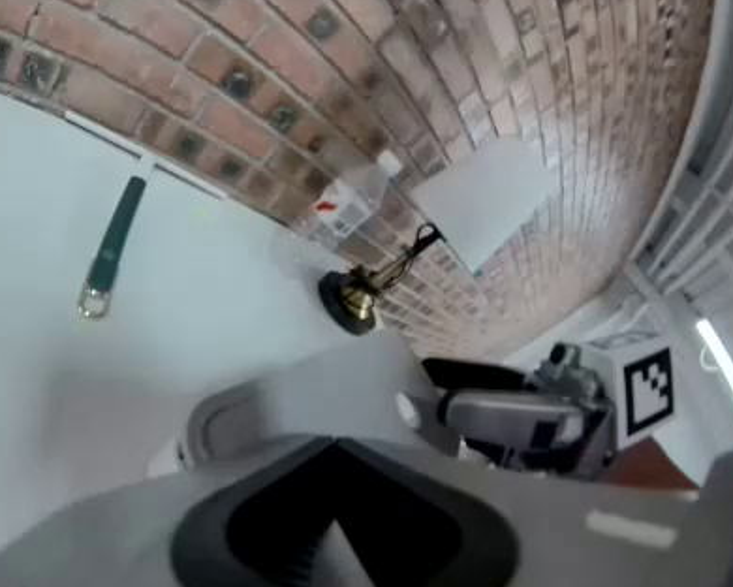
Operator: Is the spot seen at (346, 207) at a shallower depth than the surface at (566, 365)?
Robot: No.
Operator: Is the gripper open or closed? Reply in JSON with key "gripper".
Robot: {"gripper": "open"}
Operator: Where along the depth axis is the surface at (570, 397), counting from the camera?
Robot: 7.3 inches.
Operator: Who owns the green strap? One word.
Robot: Unknown
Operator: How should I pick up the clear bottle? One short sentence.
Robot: Grip it gently around the middle so the thin plastic doesn't crush.
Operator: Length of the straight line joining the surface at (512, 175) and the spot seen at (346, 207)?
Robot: 9.2 inches.
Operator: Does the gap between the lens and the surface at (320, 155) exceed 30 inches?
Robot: No.
